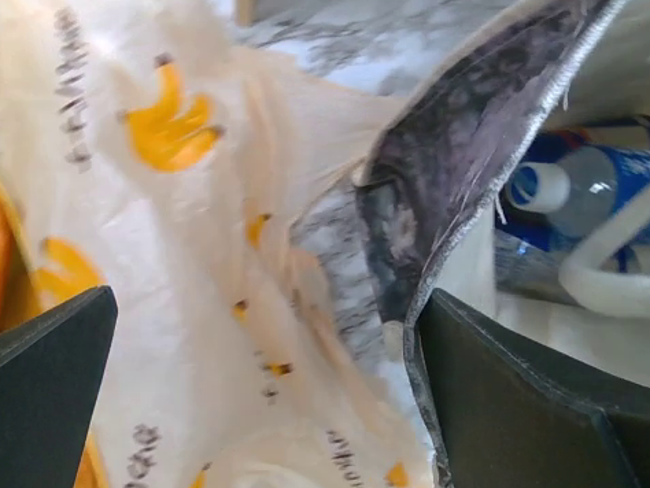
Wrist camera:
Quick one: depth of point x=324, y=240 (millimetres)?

406

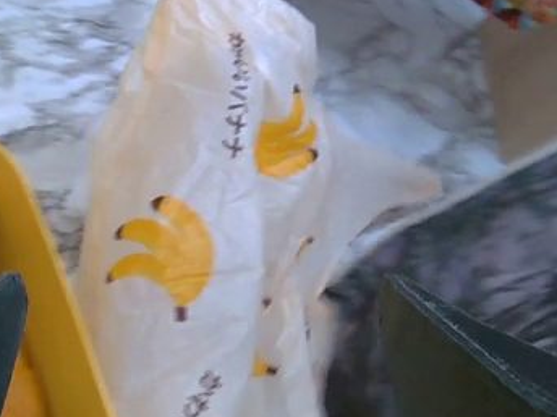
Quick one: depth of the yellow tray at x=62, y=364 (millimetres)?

317

